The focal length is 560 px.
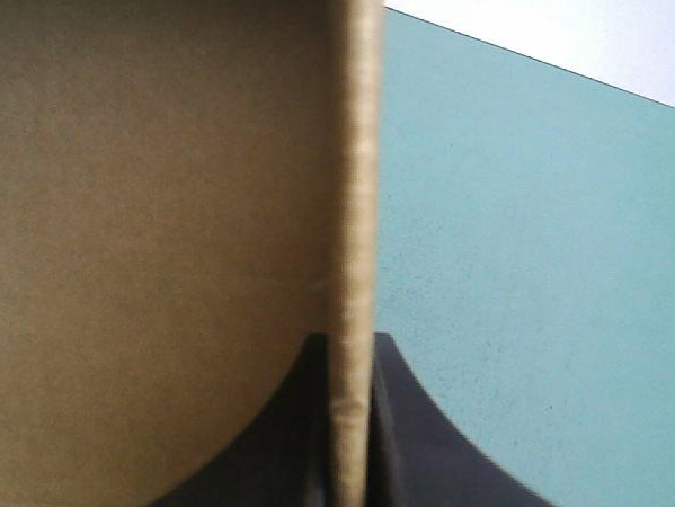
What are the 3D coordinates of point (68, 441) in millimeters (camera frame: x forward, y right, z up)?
(166, -78, -54)

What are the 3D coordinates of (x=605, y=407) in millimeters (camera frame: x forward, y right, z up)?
(469, 222, -127)

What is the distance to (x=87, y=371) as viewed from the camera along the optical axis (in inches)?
6.38

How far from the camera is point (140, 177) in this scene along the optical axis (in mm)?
152

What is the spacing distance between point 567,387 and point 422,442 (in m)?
0.438

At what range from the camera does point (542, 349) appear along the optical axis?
47.8 centimetres

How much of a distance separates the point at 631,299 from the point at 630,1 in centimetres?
30.3

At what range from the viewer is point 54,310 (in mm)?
159

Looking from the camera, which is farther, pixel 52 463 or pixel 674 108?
pixel 674 108

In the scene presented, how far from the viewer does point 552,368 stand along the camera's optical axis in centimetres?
47.3

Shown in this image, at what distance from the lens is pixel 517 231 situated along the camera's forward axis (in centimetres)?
51.3

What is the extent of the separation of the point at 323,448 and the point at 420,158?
18.35 inches

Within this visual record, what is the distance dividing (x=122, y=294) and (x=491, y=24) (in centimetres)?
53.7

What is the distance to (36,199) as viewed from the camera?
154 mm

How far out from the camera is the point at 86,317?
159mm

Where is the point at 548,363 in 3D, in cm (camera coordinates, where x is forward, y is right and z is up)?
(47.5, 17.7, -9.2)

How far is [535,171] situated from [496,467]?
0.507 metres

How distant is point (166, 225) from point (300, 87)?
0.053m

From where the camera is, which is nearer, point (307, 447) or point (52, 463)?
point (307, 447)

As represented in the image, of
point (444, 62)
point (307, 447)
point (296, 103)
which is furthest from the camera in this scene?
point (444, 62)

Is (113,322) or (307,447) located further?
(113,322)

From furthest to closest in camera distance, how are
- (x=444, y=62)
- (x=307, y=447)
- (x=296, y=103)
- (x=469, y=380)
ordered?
(x=444, y=62) > (x=469, y=380) > (x=296, y=103) > (x=307, y=447)

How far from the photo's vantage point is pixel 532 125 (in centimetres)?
55.8
